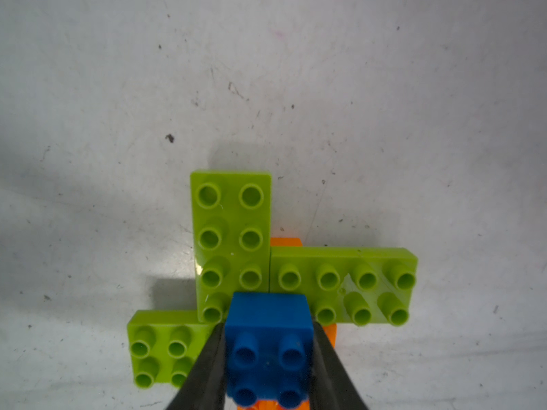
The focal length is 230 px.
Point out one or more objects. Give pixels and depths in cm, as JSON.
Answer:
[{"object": "blue brick", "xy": [268, 312], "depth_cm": 8.5}]

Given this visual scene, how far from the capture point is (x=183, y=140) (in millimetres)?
103

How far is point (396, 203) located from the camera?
0.114 meters

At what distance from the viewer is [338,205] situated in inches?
4.44

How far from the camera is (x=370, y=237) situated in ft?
0.385

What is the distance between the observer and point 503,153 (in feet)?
0.363

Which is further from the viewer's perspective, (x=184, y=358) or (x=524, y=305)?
(x=524, y=305)

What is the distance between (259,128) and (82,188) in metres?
0.086

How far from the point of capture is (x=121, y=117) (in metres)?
0.099

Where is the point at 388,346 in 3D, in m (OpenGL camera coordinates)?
(0.066, -0.076, -0.133)

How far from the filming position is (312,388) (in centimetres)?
6.3

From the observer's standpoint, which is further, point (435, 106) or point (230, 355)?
point (435, 106)

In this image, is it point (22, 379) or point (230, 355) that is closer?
point (230, 355)

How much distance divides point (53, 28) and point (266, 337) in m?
0.138

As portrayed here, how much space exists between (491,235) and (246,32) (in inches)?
5.89

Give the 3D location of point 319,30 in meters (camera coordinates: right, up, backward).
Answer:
(0.019, 0.068, -0.096)

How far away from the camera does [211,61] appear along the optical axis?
96 mm

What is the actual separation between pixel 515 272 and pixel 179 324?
0.174 meters
